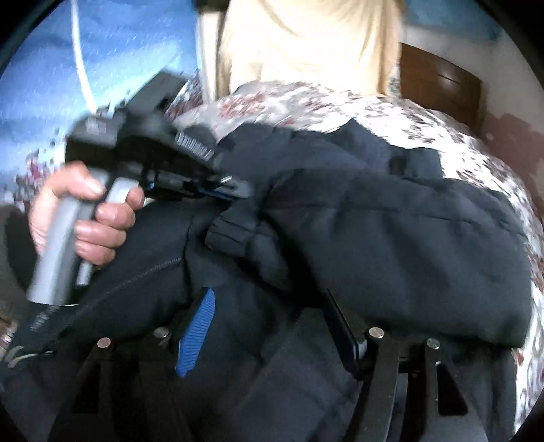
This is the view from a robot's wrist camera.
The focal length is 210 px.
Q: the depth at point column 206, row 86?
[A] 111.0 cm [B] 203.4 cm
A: [A] 111.0 cm
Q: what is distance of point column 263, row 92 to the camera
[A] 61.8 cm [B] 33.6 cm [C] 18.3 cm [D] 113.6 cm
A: [A] 61.8 cm
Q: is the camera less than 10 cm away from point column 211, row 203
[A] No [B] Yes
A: [A] No
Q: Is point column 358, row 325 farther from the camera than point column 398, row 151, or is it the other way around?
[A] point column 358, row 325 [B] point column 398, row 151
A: [B] point column 398, row 151
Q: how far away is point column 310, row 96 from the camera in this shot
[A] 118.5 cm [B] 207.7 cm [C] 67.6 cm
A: [C] 67.6 cm
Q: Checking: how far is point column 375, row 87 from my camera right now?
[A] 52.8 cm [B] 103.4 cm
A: [B] 103.4 cm
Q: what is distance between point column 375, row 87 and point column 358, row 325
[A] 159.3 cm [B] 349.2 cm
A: [A] 159.3 cm
